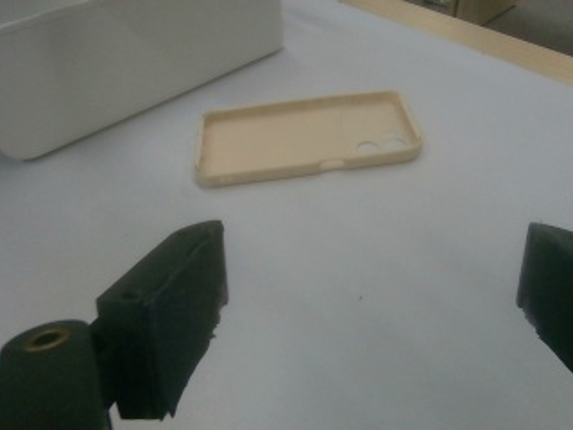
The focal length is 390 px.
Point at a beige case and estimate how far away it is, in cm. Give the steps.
Position in the image: (299, 138)
Edges: (200, 151), (413, 123)
Size in the image = sqrt((413 - 200)^2 + (151 - 123)^2) = 215 px
True size: about 16.5 cm
Depth = focal length * true size / size in the image = 390 * 16.5 / 215 = 29.9 cm
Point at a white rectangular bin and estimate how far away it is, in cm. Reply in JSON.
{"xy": [70, 63], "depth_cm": 27.6}
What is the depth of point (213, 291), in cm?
8.9
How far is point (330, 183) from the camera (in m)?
0.272
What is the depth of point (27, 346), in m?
0.060
